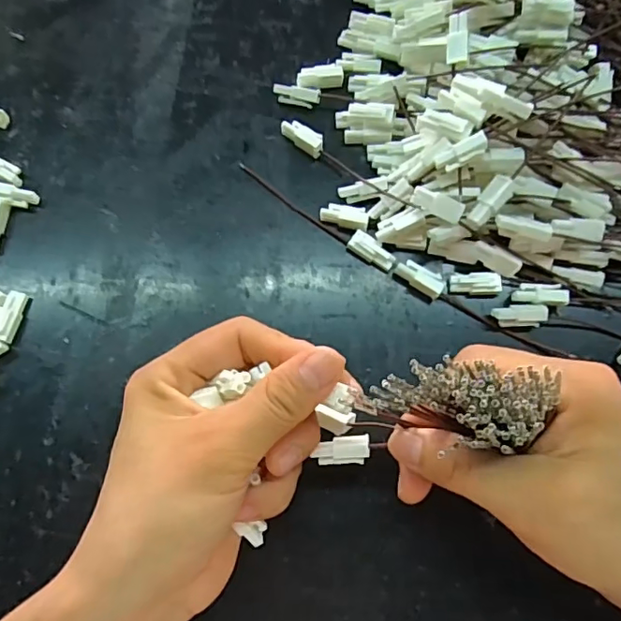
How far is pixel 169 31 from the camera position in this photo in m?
0.311

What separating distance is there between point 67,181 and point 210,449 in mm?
182

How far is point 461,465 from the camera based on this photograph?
19.5cm

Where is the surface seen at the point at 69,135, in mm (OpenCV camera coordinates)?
(-131, -95, 291)

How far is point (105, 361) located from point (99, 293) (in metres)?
0.034

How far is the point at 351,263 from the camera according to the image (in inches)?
10.96

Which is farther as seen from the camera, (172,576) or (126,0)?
(126,0)

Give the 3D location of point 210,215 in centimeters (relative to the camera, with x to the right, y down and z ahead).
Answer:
(-5.3, -5.0, 28.3)

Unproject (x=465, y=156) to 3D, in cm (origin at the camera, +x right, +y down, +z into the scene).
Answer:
(7.2, -7.2, 25.1)

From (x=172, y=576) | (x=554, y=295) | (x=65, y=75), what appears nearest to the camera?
(x=172, y=576)

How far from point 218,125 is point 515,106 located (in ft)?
0.502

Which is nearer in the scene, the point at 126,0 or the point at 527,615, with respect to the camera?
the point at 527,615

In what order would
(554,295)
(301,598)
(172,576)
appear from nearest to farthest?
(172,576), (301,598), (554,295)

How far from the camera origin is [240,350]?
21.1 centimetres

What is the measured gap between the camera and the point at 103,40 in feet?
1.007

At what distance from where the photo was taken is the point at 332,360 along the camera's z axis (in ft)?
0.654

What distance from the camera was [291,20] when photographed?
31.6 centimetres

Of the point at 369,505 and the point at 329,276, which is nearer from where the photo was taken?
the point at 369,505

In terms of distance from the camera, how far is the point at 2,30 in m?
0.307

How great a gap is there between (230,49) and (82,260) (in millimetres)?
147

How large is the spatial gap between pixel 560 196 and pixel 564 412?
117 millimetres

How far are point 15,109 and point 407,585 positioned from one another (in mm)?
315

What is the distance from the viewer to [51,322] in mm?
268
